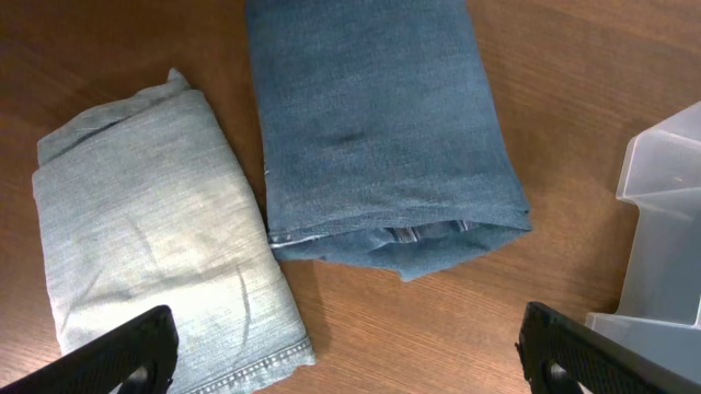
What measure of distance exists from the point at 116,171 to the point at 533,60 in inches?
14.71

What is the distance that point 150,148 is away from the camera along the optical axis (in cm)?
27.0

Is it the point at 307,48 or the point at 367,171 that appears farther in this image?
the point at 307,48

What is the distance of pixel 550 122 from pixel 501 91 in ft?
0.174

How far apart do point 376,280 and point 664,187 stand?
0.233 meters

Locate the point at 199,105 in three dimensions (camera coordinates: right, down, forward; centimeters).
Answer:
(-12.2, -7.5, 28.5)

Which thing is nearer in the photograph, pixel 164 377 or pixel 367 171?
pixel 164 377

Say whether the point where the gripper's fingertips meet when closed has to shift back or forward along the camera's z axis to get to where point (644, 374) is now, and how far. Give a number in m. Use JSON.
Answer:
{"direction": "back", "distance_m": 0.037}

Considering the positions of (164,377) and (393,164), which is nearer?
(164,377)

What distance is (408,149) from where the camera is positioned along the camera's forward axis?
0.260 metres

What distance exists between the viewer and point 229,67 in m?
0.332

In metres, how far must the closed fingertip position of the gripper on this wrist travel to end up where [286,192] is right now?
0.171

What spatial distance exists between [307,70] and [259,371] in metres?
0.231

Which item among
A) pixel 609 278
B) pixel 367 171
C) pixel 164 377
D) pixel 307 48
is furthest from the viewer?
pixel 609 278

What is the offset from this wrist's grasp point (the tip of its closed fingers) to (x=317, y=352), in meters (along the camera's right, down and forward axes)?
(-0.028, 0.095, 0.199)

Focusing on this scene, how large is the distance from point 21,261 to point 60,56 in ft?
0.626

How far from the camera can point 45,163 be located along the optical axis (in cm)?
27.3

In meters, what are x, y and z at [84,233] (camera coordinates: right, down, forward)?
(-0.199, 0.026, 0.262)

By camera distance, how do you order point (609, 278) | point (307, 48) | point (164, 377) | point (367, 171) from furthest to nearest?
point (609, 278) > point (307, 48) > point (367, 171) > point (164, 377)

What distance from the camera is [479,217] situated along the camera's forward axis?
0.264 m

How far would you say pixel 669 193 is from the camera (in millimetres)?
261

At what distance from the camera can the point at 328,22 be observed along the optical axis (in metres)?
0.278

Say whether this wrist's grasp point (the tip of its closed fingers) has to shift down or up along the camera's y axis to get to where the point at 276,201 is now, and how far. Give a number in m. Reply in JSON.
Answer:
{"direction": "up", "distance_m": 0.031}

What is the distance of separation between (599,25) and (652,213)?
0.186 metres

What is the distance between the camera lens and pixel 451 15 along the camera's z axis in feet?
0.952

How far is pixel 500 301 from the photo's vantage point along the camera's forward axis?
11.85 inches

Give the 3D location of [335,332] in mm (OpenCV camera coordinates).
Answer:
(-13, 112, 297)
